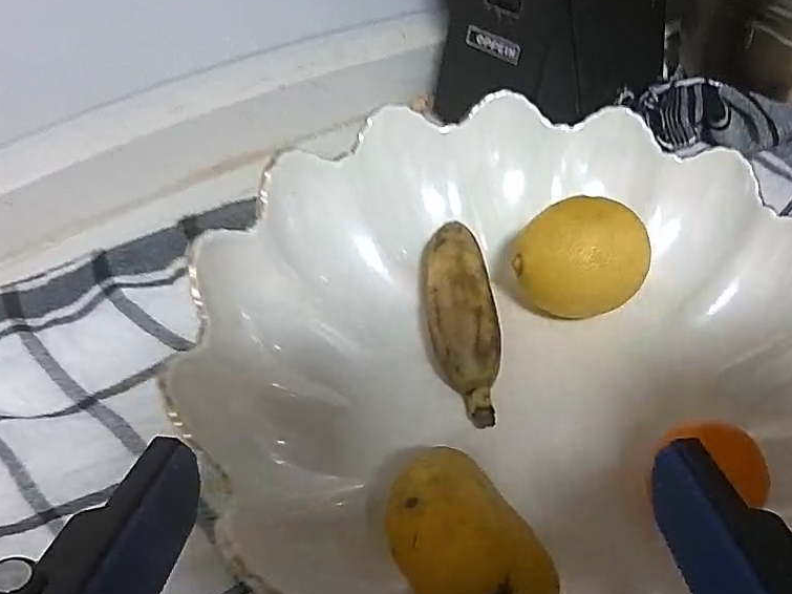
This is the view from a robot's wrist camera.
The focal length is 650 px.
(1) Should the photographer's focus distance for the small banana at (462, 321) be set farther or nearer compared with that for the yellow mango at (470, 550)?
Solution: farther
(2) Which way should I slide the crop box to centre the lemon at (582, 256), right or left?
Solution: right
(3) Is it correct to say that the yellow mango at (470, 550) sits farther from the camera than the lemon at (582, 256)?
Solution: no
(4) Someone meant to say 'the right one' of the small banana at (462, 321) and the lemon at (582, 256), as the camera sees them, but said 'the left one' by mistake. Which did they intend, the lemon at (582, 256) or the small banana at (462, 321)?
Solution: the lemon
